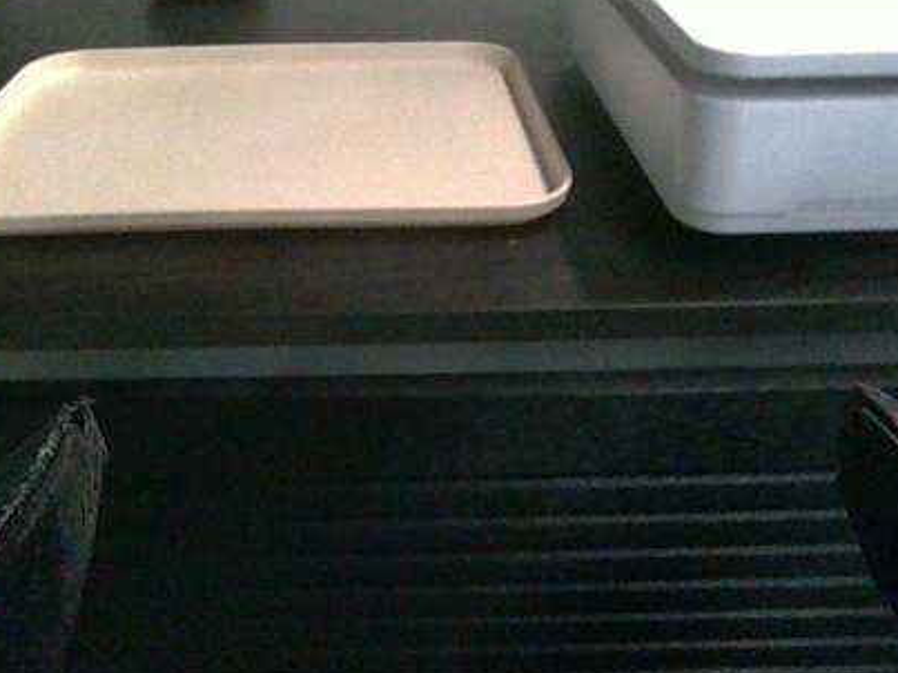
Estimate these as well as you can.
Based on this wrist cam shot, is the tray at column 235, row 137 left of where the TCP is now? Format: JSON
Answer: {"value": true}
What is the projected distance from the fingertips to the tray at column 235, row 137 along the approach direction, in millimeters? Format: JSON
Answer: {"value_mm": 370}
